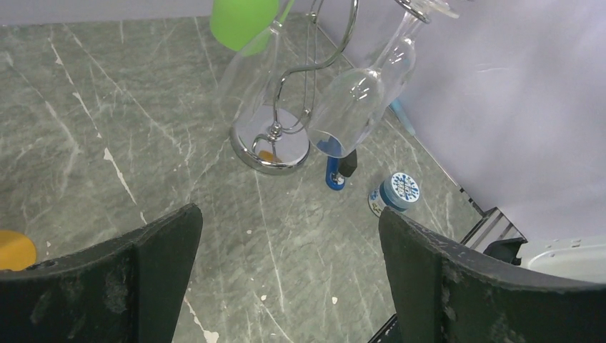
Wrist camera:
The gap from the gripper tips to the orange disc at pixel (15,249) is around 14.5 in.
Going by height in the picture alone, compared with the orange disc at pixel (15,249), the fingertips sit higher.
